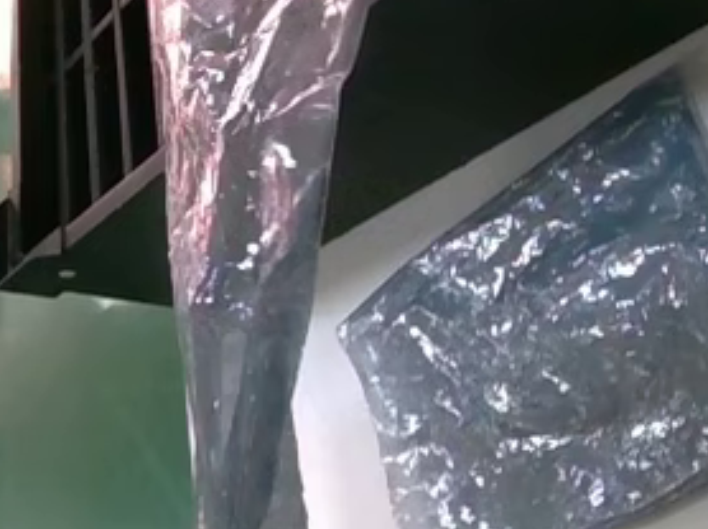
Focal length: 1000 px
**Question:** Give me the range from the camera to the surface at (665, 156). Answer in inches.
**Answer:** 18.3 in

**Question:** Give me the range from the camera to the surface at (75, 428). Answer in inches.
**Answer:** 111.4 in

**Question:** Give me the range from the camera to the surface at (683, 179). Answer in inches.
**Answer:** 18.0 in

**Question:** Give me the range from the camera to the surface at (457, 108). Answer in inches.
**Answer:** 19.6 in

